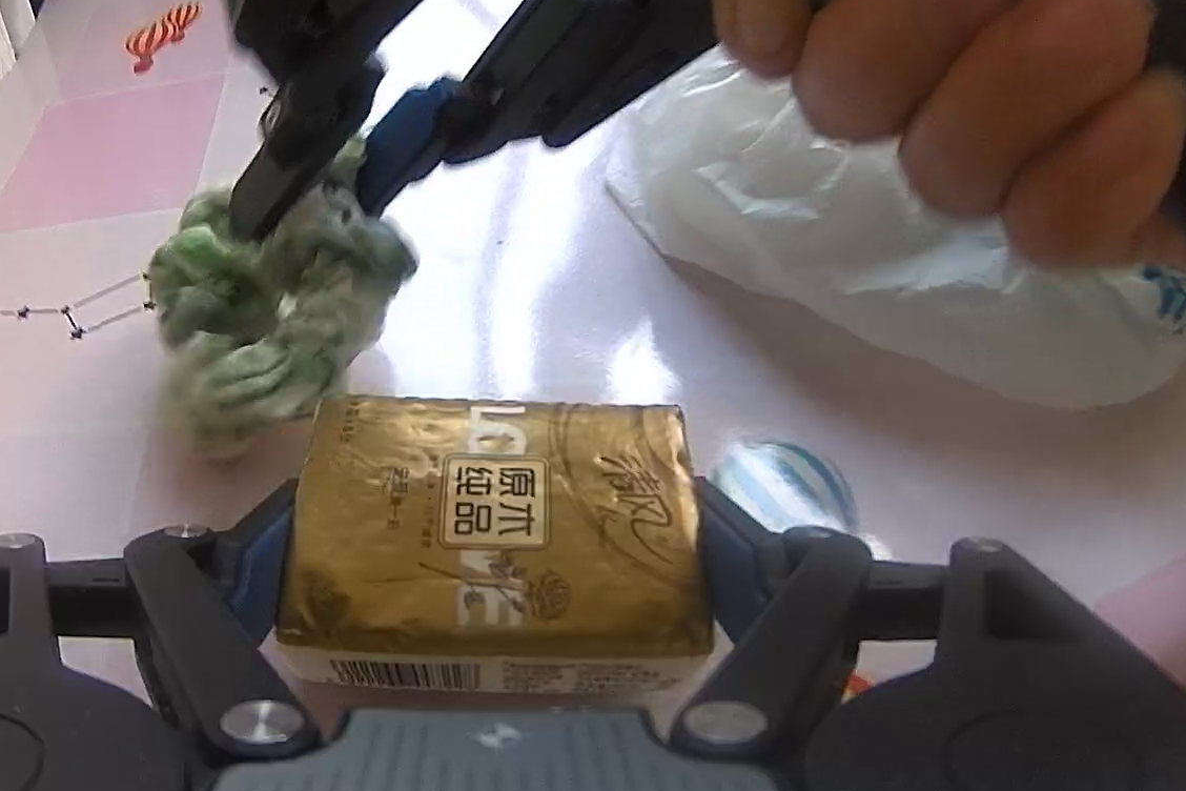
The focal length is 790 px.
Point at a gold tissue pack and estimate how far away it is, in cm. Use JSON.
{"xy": [499, 520], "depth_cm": 12.0}
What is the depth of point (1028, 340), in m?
0.197
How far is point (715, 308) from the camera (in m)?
0.246
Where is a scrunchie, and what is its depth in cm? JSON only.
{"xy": [268, 309], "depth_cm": 19.3}
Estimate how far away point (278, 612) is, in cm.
11.1
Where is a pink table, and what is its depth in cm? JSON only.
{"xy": [89, 162], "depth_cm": 30.8}
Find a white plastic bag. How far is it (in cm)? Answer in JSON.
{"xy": [910, 246], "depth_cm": 20.3}
